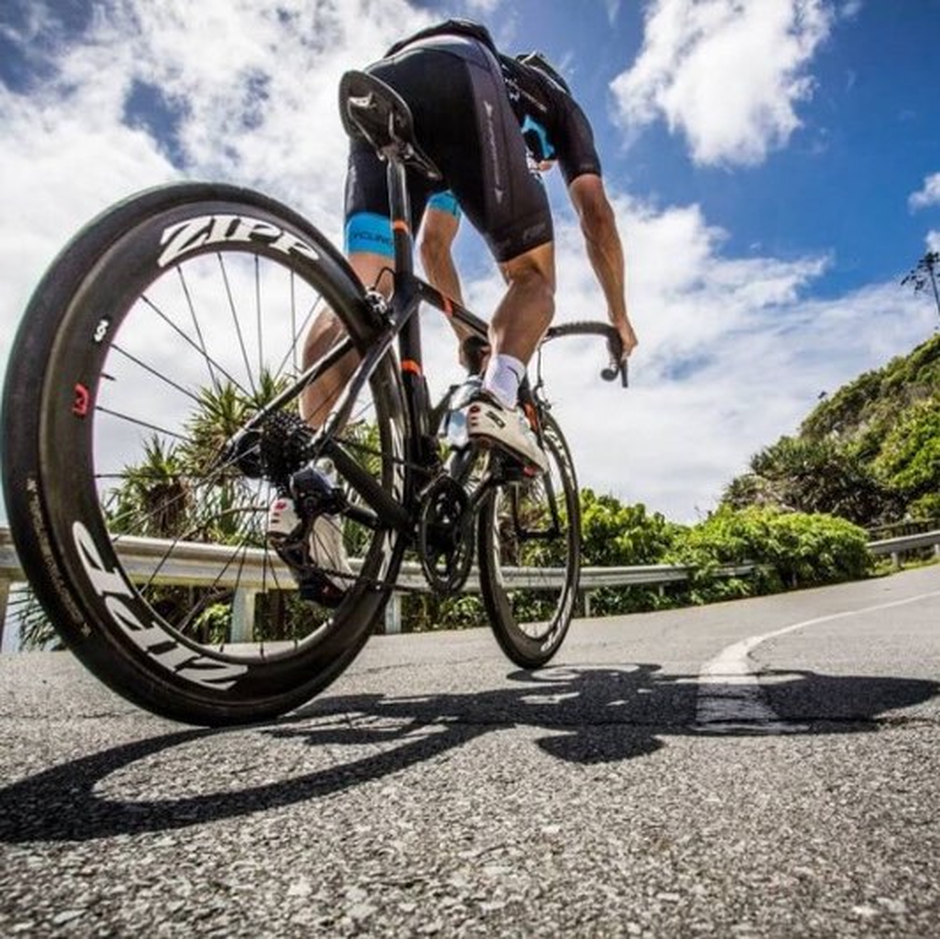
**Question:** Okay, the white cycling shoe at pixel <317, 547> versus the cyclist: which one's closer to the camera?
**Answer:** white cycling shoe

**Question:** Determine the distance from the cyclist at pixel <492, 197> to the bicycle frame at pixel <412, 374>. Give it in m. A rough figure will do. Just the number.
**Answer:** 0.4

